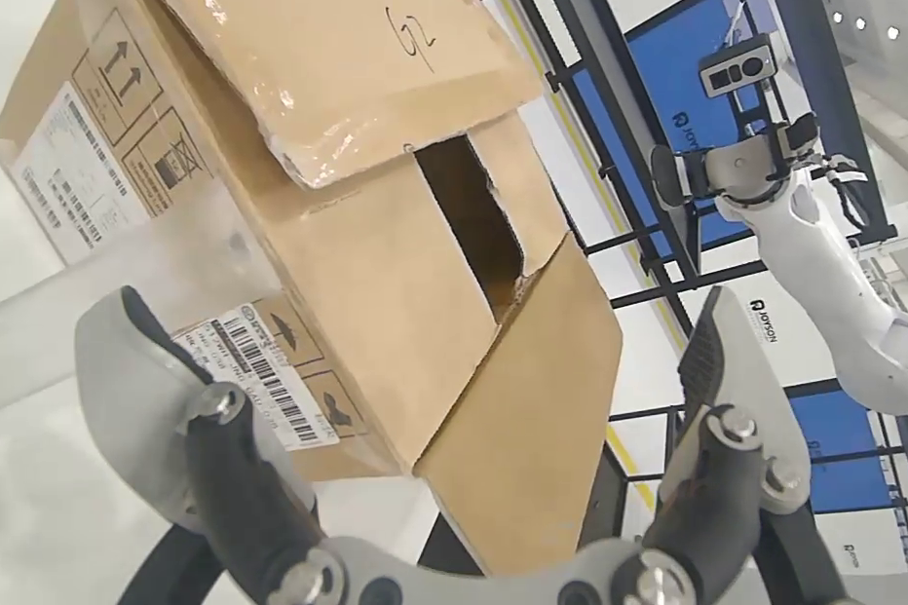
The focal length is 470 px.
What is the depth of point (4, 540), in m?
0.187
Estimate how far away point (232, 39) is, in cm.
16.4
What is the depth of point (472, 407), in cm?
24.7
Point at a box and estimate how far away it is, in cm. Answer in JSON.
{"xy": [442, 334], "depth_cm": 23.7}
